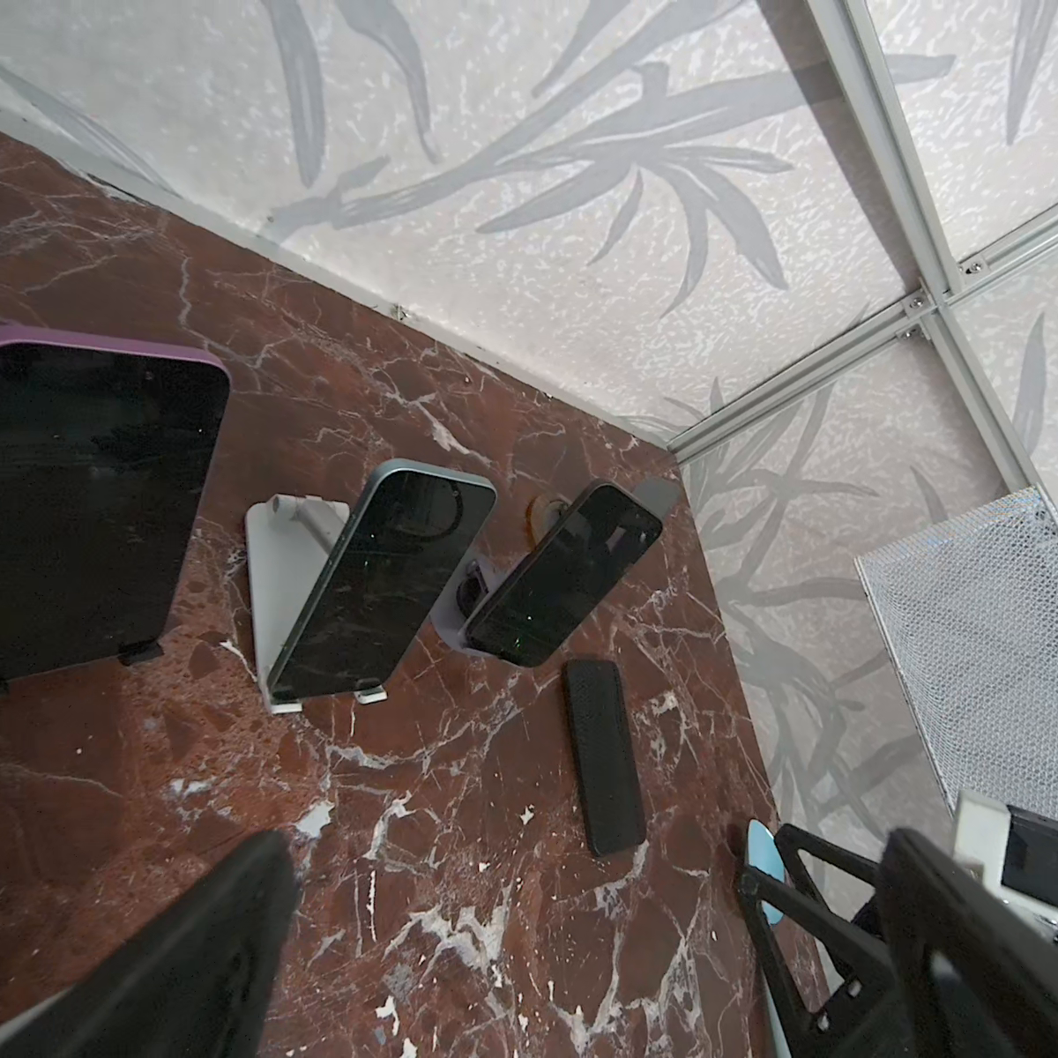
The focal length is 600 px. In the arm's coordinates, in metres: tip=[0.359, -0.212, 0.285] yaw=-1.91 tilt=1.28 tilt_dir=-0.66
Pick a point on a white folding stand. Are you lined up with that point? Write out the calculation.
White folding stand: at (292, 526)
Going straight down, the gripper lands at: (79, 975)
Offset right in the image ~ 0.012 m
Offset up in the image ~ 0.212 m
Image right, in the arm's axes = (cos(yaw), sin(yaw)) = (cos(-1.91), sin(-1.91)) = (-0.333, -0.943)
Image up, in the arm's axes = (-sin(yaw), cos(yaw)) = (0.943, -0.333)
Move = offset right * image right + offset up * image up = 0.012 * (-0.333, -0.943) + 0.212 * (0.943, -0.333) = (0.196, -0.082) m
New position = tip + move = (0.359, -0.212) + (0.196, -0.082) = (0.555, -0.294) m
Distance to move = sqrt(0.196**2 + (-0.082)**2) = 0.212 m
Lined up (within 0.02 m)? 0.212 >= 0.02, so no
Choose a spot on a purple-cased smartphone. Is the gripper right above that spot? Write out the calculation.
Purple-cased smartphone: at (92, 416)
Going straight down, the gripper lands at: (79, 975)
Offset right in the image ~ -0.089 m, after correcting for the viewing angle (in raw pixels, the point is right of the landing spot)
Offset up in the image ~ 0.133 m
Image right, in the arm's axes = (cos(yaw), sin(yaw)) = (cos(-1.91), sin(-1.91)) = (-0.333, -0.943)
Image up, in the arm's axes = (-sin(yaw), cos(yaw)) = (0.943, -0.333)
Move = offset right * image right + offset up * image up = -0.089 * (-0.333, -0.943) + 0.133 * (0.943, -0.333) = (0.155, 0.040) m
New position = tip + move = (0.359, -0.212) + (0.155, 0.040) = (0.514, -0.172) m
Distance to move = sqrt(0.155**2 + 0.040**2) = 0.160 m
Lined up (within 0.02 m)? 0.160 >= 0.02, so no
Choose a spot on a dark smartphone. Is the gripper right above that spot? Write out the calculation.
Dark smartphone: at (603, 534)
Going straight down, the gripper lands at: (79, 975)
Offset right in the image ~ 0.162 m
Offset up in the image ~ 0.225 m
Image right, in the arm's axes = (cos(yaw), sin(yaw)) = (cos(-1.91), sin(-1.91)) = (-0.333, -0.943)
Image up, in the arm's axes = (-sin(yaw), cos(yaw)) = (0.943, -0.333)
Move = offset right * image right + offset up * image up = 0.162 * (-0.333, -0.943) + 0.225 * (0.943, -0.333) = (0.158, -0.228) m
New position = tip + move = (0.359, -0.212) + (0.158, -0.228) = (0.517, -0.440) m
Distance to move = sqrt(0.158**2 + (-0.228)**2) = 0.277 m
Lined up (within 0.02 m)? 0.277 >= 0.02, so no
